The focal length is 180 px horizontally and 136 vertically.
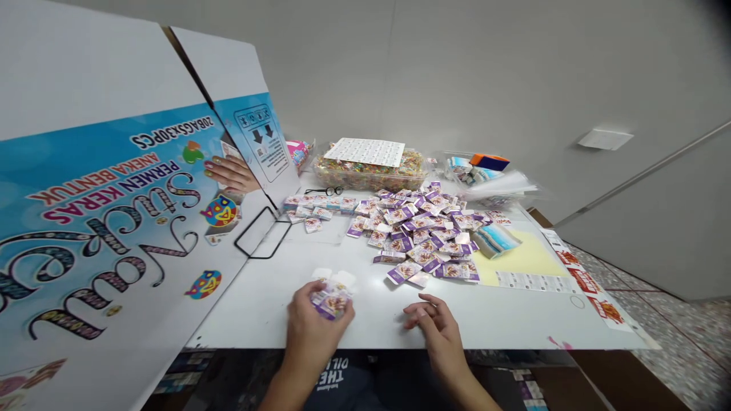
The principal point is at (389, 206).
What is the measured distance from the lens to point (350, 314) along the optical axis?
11.78 inches

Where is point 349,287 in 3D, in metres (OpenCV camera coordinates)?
(-0.077, 0.206, 0.344)

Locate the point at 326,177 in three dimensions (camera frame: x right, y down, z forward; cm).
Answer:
(-22.4, -13.2, 64.0)

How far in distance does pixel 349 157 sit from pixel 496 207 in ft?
2.029

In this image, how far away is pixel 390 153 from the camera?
0.688 meters

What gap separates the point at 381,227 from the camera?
50.7cm

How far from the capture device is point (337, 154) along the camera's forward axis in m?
0.643

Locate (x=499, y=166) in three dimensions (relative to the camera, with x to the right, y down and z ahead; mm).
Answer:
(468, -224, 765)

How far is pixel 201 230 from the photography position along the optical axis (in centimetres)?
29.7

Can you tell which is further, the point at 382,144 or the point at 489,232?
the point at 382,144

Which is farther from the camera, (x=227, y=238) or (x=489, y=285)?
(x=489, y=285)

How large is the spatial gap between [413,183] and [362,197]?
0.655 ft

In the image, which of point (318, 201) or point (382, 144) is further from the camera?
point (382, 144)

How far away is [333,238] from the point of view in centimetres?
50.3

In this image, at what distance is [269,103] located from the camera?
43.3 cm

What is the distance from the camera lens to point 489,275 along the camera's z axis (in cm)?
46.2

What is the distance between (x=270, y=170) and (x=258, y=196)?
0.103m

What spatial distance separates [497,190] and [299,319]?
689 mm

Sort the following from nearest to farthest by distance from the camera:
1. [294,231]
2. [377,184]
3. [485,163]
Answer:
1. [294,231]
2. [377,184]
3. [485,163]

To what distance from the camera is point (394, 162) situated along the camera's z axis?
64.2 centimetres

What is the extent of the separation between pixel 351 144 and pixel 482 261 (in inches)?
27.44

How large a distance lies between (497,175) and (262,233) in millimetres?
868

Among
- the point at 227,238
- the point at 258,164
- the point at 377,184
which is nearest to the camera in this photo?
the point at 227,238
